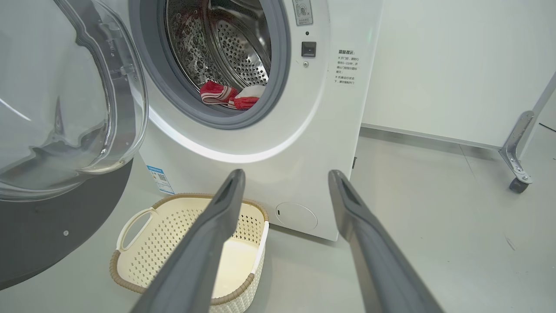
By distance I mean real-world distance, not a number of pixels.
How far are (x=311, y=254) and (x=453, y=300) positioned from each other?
0.302 meters

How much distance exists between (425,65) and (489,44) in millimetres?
168

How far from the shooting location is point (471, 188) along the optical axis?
2.228ft

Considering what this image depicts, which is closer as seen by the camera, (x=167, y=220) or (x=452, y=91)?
(x=167, y=220)

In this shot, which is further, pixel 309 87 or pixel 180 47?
pixel 180 47

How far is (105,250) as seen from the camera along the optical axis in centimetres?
53.7

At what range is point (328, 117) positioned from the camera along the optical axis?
0.330 m

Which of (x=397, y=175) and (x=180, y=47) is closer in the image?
(x=180, y=47)

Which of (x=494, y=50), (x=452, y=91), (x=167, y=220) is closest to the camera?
(x=167, y=220)

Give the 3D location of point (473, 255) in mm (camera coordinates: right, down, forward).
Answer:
(474, 242, 499)

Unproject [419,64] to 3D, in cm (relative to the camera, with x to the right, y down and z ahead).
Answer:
(46.8, -29.6, 69.3)

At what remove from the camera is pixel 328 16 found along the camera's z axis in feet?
0.856

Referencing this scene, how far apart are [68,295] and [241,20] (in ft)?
2.714

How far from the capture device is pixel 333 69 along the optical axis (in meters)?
0.289

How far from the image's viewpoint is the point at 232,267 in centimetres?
48.7

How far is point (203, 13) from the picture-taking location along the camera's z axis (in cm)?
60.8

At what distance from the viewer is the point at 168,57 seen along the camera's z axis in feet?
1.494

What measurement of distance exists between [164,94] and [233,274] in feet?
1.360

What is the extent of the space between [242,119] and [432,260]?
0.542 m

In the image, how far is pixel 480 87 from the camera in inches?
26.03

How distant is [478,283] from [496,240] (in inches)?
6.41

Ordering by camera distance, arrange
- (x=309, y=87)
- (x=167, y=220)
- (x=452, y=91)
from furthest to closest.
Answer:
1. (x=452, y=91)
2. (x=167, y=220)
3. (x=309, y=87)

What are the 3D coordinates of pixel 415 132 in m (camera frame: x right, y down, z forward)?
(0.538, -0.089, 0.831)
